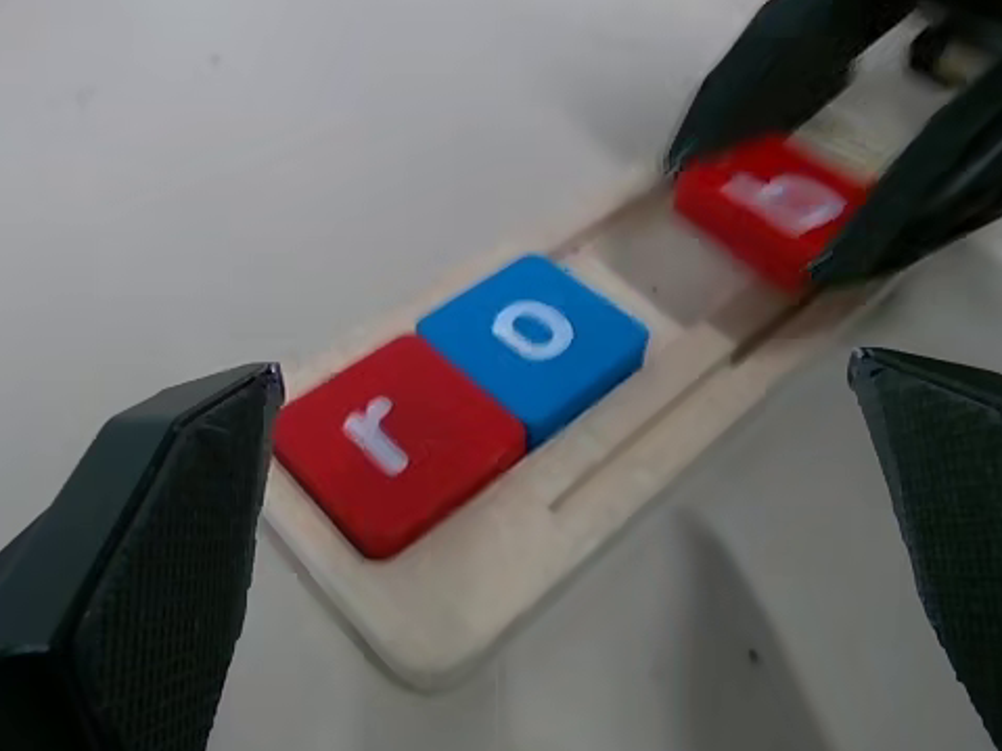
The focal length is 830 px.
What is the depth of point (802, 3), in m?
0.163
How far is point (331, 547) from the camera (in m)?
0.122
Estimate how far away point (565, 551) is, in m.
0.123
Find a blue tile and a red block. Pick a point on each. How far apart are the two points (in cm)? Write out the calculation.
Blue tile: at (532, 333), depth ≈ 14.4 cm
Red block: at (398, 438), depth ≈ 13.0 cm
Offset in the image plane ≈ 2.7 cm
Depth offset = 14.4 - 13.0 = 1.4 cm
Distance = √(offset in the image plane² + depth offset²) = √(2.7² + 1.4²) = 3.0 cm
